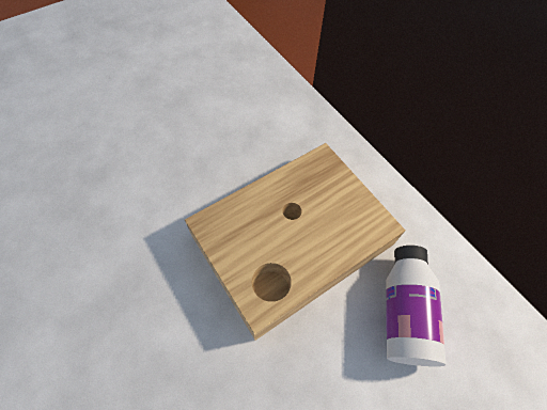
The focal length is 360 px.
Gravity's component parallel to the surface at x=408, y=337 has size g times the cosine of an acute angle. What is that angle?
58°
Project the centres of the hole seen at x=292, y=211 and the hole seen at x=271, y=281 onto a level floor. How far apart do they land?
73 mm
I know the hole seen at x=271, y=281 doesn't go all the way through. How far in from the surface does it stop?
27 mm
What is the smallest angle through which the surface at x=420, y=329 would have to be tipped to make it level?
9°
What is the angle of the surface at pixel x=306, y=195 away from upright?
90°
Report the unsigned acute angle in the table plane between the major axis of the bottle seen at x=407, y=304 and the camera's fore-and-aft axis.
6°
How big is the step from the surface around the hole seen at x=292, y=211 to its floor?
32 mm
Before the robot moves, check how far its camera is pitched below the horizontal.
62°
